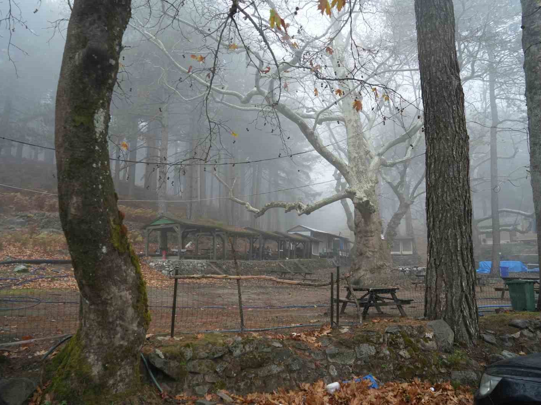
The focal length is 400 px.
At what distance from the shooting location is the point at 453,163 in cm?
624

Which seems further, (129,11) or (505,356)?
(505,356)

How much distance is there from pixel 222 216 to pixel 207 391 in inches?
1421

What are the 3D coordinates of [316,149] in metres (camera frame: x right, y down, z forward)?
(2.22, -2.56, 19.34)

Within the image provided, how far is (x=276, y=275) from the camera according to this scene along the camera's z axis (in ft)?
77.3

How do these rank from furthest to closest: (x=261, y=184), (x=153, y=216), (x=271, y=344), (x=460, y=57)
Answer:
(x=261, y=184) → (x=153, y=216) → (x=460, y=57) → (x=271, y=344)

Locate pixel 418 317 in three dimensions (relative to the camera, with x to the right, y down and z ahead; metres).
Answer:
(2.57, 2.00, 6.92)

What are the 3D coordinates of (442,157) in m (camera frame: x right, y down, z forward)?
(2.73, -0.72, 6.29)

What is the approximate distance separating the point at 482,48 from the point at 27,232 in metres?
26.5

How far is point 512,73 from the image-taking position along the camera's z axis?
2382 cm

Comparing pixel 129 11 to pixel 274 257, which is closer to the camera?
pixel 129 11

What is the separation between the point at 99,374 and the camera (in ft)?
12.7

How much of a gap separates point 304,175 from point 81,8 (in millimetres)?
42879

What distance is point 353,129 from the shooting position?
68.5 feet

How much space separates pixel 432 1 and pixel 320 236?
33751mm

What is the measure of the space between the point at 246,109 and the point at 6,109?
23.2 metres

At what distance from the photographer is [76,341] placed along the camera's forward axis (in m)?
4.04

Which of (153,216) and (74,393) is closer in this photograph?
(74,393)

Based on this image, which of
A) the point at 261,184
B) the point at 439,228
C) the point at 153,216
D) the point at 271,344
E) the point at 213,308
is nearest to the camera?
the point at 271,344

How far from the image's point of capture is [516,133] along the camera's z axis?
45614 millimetres

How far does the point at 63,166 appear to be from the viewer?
3.86 meters

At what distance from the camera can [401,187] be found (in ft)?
104

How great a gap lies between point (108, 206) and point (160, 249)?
69.5 ft
